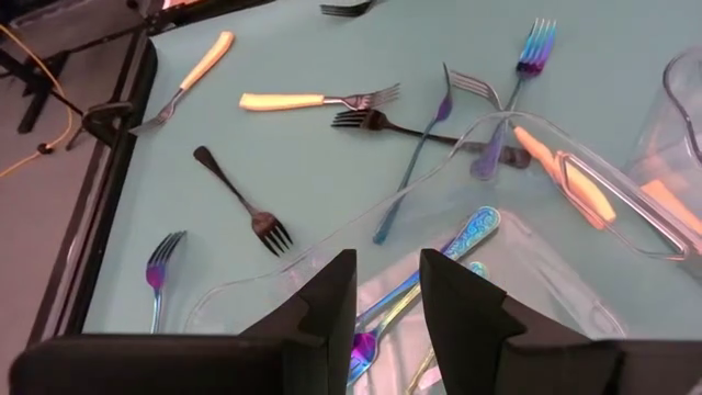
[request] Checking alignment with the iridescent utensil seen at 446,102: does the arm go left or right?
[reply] The answer is right.
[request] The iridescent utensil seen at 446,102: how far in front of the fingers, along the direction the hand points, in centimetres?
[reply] The iridescent utensil seen at 446,102 is 28.2 centimetres ahead.
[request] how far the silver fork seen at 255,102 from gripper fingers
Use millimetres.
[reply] 373 millimetres, roughly.
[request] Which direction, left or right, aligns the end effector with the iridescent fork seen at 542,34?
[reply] Right, that's it.
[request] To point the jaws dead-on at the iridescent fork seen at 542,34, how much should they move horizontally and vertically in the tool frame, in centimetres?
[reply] The gripper should go 18.4 centimetres to the right and 9.4 centimetres up.
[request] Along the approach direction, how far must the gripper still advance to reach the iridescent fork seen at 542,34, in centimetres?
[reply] The iridescent fork seen at 542,34: 30.8 centimetres.
